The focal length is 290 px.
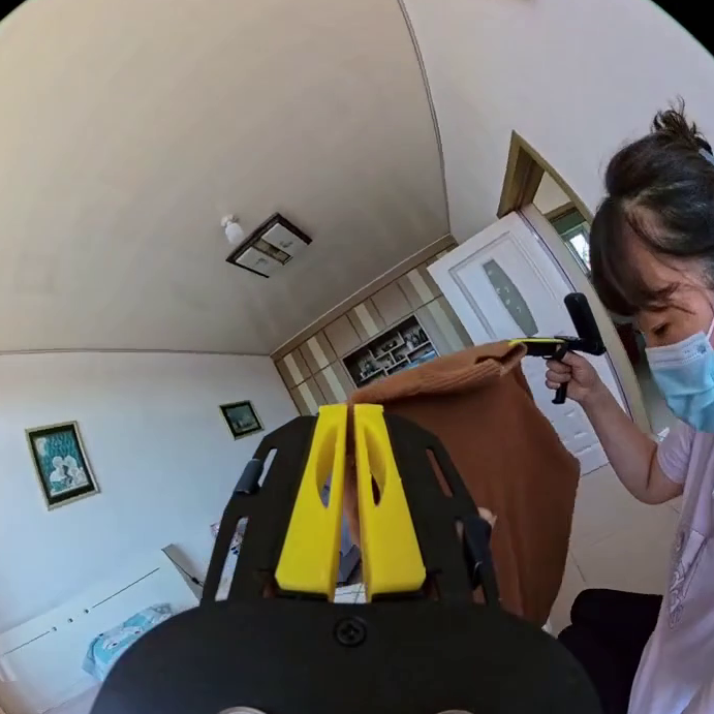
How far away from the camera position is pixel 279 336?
4866 mm

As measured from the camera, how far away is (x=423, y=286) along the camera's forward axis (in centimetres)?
450.2

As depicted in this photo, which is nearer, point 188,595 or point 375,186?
point 188,595

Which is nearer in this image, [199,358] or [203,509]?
[203,509]

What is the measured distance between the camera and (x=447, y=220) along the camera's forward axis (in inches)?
155.60

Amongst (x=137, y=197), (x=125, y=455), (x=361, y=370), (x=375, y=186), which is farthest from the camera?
(x=361, y=370)

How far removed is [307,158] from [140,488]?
10.305 ft

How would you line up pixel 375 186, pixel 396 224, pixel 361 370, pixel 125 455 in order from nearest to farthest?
pixel 125 455, pixel 375 186, pixel 396 224, pixel 361 370

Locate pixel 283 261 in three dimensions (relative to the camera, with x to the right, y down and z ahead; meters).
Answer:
(-0.747, -1.011, 2.940)

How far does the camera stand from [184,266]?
2285 mm

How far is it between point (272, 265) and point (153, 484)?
2477 mm

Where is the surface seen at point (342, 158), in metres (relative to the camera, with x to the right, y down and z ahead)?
(-0.092, -1.650, 2.142)

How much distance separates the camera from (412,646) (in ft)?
0.116

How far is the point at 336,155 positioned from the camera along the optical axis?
2.081m

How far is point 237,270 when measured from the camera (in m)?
2.778

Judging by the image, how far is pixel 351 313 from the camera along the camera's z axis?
4922 millimetres

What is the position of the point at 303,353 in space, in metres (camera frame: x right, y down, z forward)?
(-0.958, -0.070, 5.175)

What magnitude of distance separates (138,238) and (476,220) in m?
3.213

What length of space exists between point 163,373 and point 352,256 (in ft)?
9.149

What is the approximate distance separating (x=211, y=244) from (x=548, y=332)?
2.948 metres

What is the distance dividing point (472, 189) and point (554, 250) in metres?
0.962

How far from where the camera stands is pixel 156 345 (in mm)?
3022

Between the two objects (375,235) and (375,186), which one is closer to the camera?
(375,186)
